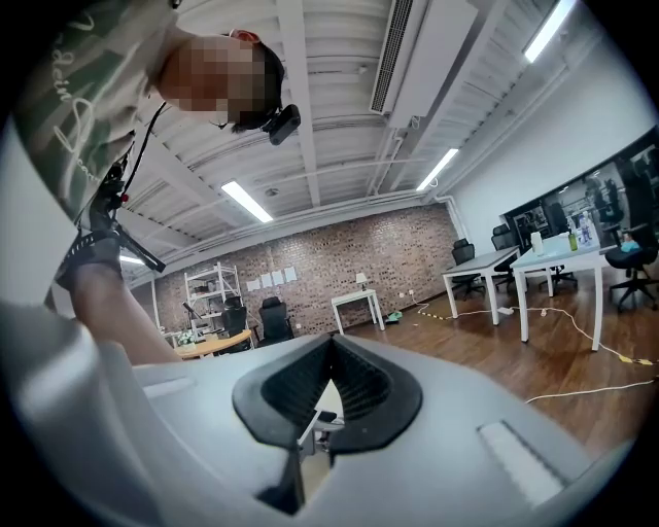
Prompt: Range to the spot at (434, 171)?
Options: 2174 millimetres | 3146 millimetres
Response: 2174 millimetres

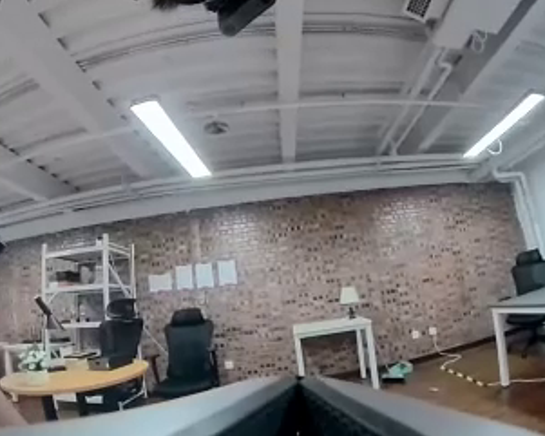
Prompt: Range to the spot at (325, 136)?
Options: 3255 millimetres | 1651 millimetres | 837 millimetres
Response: 3255 millimetres

